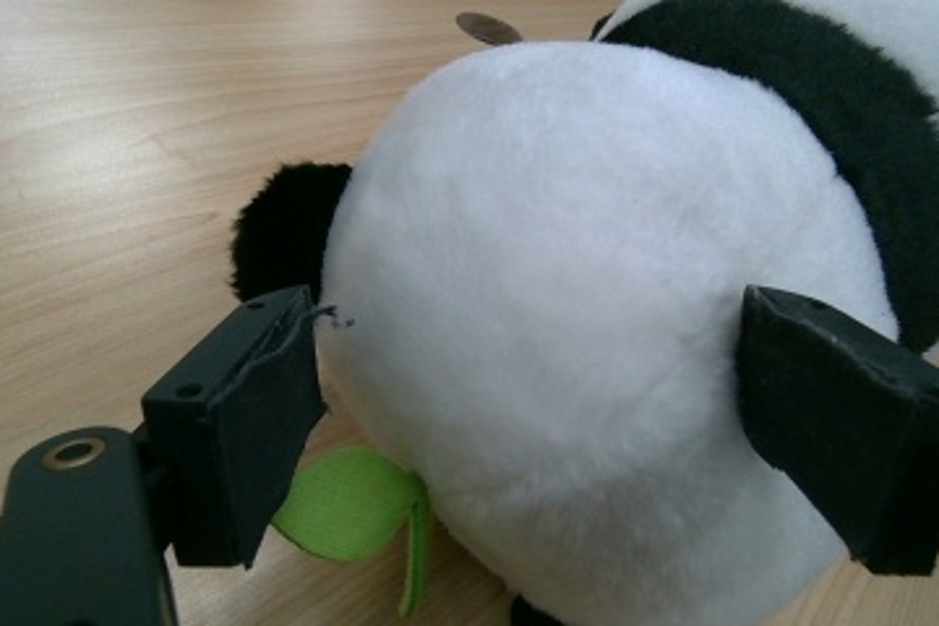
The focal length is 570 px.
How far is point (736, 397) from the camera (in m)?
0.097
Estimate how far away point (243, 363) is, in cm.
7.5
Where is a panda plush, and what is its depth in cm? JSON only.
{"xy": [757, 142], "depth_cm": 11.3}
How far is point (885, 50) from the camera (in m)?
0.120
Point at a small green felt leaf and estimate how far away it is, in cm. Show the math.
Location: (358, 496)
Edges: (344, 560), (402, 470)
Apparent size = √((402 − 344)² + (560 − 470)²) = 107 px
Real size ≈ 1.8 cm
Distance from the camera = focal length × real size ÷ apparent size = 570 × 1.8 ÷ 107 = 9.6 cm
